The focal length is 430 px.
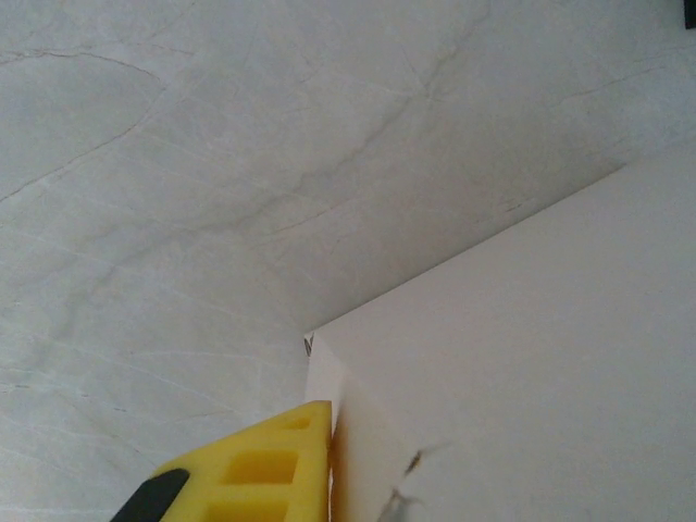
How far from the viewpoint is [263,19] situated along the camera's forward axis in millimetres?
179

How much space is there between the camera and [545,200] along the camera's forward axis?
0.22m

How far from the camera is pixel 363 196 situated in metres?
0.20

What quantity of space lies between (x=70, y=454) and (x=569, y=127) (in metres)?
0.28

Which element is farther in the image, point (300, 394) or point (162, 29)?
point (300, 394)

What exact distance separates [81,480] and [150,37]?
19.0 centimetres

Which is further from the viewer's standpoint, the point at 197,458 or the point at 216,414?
the point at 216,414

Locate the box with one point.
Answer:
[522,359]

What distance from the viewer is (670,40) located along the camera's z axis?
0.742ft

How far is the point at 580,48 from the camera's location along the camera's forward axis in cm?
21.5

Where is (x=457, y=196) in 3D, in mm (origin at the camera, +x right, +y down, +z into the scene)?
(57, -32, 209)

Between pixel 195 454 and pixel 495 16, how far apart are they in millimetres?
222

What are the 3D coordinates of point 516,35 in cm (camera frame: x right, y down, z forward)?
(8.5, -11.1, 20.6)

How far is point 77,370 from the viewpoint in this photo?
179 mm

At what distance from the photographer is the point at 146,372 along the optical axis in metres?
0.19

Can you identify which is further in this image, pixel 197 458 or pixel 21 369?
pixel 21 369

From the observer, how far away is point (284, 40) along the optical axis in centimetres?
18.2

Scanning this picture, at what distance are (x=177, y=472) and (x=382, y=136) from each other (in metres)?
0.17
